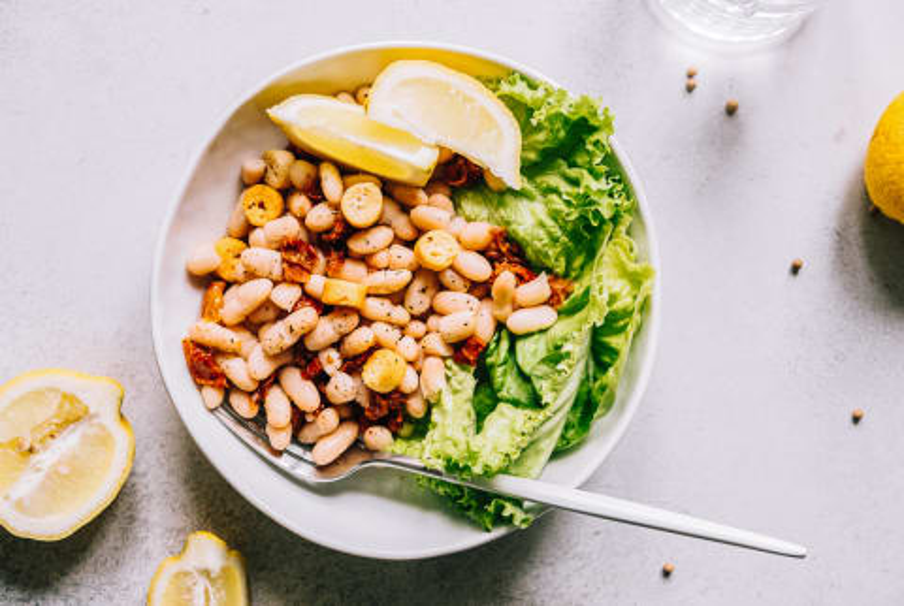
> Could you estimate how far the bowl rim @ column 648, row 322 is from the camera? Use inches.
The bowl rim @ column 648, row 322 sits 14.8 in from the camera.
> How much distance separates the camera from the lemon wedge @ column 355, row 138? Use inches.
The lemon wedge @ column 355, row 138 sits 14.7 in from the camera.
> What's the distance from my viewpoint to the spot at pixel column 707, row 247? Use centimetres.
Measured from the camera, the spot at pixel column 707, row 247 is 42.6 cm away.
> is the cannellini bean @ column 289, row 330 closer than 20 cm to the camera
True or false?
false
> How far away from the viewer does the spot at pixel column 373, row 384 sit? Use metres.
The distance from the camera to the spot at pixel column 373, row 384 is 0.373 m.
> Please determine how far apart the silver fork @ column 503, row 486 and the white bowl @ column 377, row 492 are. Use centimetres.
A string stretched from the silver fork @ column 503, row 486 to the white bowl @ column 377, row 492 would measure 4.9 cm.
